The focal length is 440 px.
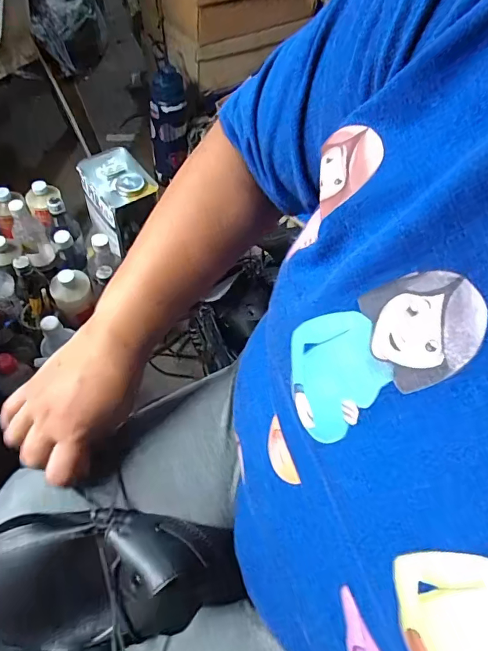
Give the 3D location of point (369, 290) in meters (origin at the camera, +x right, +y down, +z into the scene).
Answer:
(0.051, -0.015, 0.188)

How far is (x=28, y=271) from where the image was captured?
0.76 meters

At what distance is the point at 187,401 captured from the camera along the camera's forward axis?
391mm

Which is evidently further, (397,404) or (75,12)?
(75,12)

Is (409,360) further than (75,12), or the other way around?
(75,12)

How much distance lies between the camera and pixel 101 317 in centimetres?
33.3

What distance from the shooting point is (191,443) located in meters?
0.36

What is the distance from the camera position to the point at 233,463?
36.0 cm

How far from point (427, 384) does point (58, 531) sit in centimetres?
28.2

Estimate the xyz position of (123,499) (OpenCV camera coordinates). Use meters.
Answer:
(-0.096, 0.136, 0.343)

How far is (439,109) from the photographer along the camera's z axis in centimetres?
18.0

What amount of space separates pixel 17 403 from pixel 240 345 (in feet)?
1.34

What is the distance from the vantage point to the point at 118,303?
33.1 cm

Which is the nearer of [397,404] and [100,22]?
[397,404]

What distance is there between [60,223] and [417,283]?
2.733 ft

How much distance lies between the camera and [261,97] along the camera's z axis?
29.3 centimetres

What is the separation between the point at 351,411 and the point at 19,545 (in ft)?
0.89

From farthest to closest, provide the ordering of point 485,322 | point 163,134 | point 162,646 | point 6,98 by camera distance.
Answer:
point 6,98, point 163,134, point 162,646, point 485,322

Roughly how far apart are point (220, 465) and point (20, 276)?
1.927 ft

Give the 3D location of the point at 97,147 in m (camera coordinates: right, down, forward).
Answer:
(-0.376, -0.453, 1.070)

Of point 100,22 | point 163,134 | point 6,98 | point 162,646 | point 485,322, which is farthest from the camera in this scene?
point 100,22

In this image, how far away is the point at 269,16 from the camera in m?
0.99

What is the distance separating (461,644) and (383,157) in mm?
184
